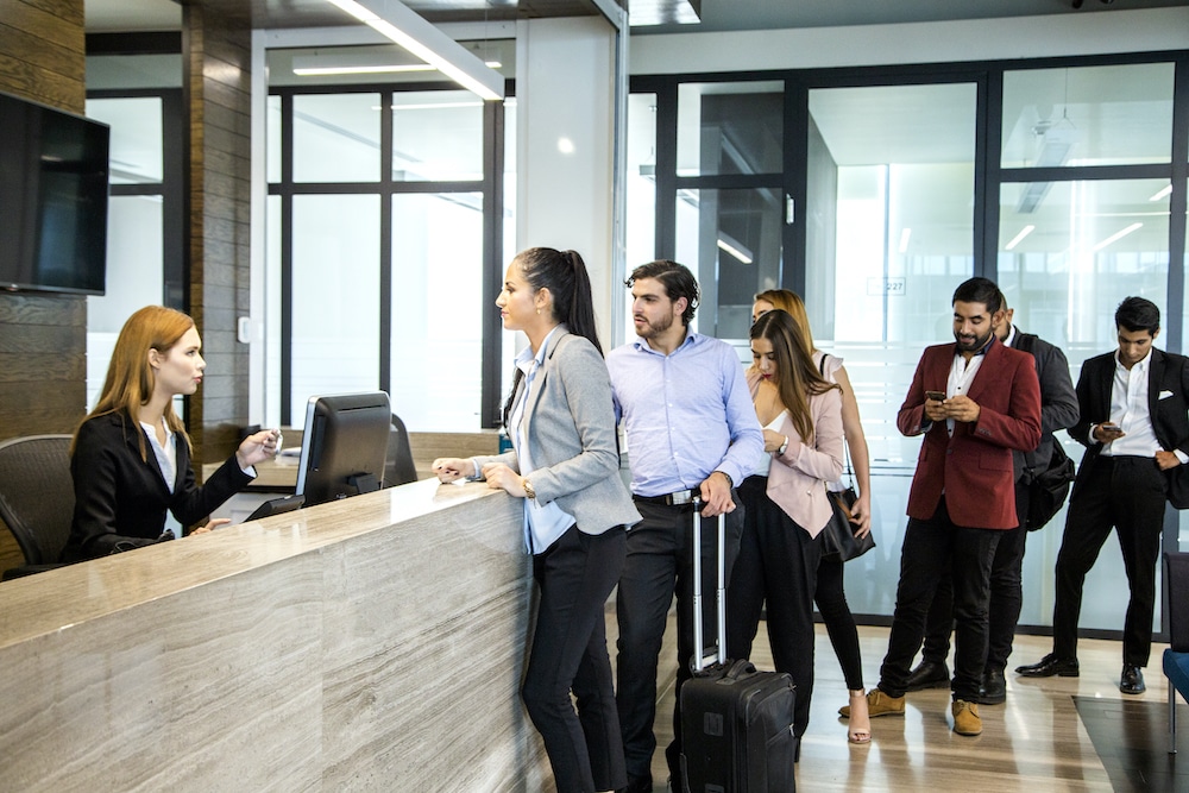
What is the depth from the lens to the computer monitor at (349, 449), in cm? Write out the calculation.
Edges: (343, 394), (343, 498)
True span across the view ≈ 26.7 cm
Apparent span = 498 - 394 = 104 px
Focal length ≈ 1110 px
Depth = focal length · true span / apparent span = 1110 · 26.7 / 104 = 285.0 cm
